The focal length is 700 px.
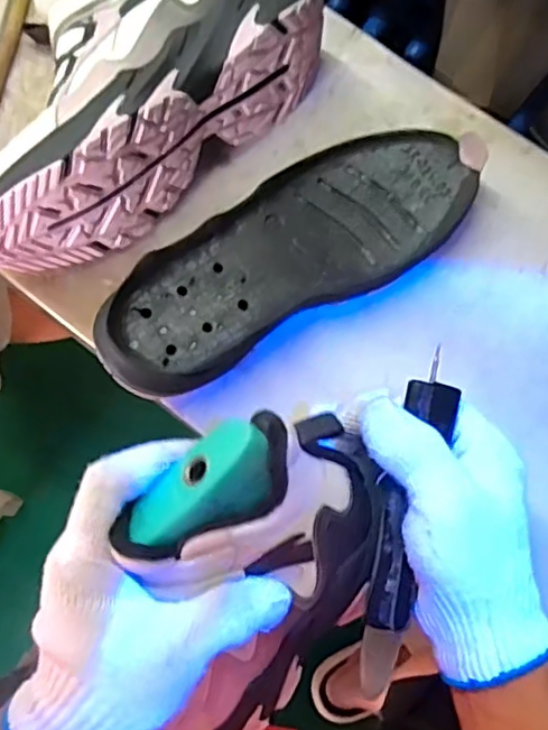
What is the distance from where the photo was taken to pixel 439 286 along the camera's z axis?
46.8cm

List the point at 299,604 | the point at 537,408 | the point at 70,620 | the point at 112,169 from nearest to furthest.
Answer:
the point at 70,620 → the point at 299,604 → the point at 112,169 → the point at 537,408

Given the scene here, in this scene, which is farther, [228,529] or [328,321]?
[328,321]

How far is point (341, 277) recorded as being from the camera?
17.79 inches

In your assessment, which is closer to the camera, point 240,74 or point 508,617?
point 508,617

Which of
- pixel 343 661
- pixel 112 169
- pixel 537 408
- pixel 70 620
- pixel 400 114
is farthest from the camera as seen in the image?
pixel 343 661

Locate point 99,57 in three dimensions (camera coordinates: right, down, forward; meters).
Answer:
(-0.105, -0.184, 0.423)

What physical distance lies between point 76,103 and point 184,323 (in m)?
0.138

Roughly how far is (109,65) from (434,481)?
29.6 cm

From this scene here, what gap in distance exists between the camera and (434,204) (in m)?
0.457

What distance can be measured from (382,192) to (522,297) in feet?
0.381

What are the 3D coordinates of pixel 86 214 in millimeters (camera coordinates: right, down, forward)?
(-114, -91, 424)

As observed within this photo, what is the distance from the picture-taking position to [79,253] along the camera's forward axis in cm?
45.2

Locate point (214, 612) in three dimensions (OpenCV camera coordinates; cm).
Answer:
(-2.9, 11.9, 33.0)

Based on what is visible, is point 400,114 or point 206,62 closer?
point 206,62

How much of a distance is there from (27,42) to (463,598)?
0.471 m

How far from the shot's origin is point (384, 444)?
344 mm

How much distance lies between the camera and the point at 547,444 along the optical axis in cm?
44.4

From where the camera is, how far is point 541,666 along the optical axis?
33.0 cm

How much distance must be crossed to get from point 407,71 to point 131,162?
22.0 centimetres

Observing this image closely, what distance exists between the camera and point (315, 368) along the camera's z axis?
1.510 feet

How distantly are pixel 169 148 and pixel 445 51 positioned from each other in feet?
0.673

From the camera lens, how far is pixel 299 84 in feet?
1.565
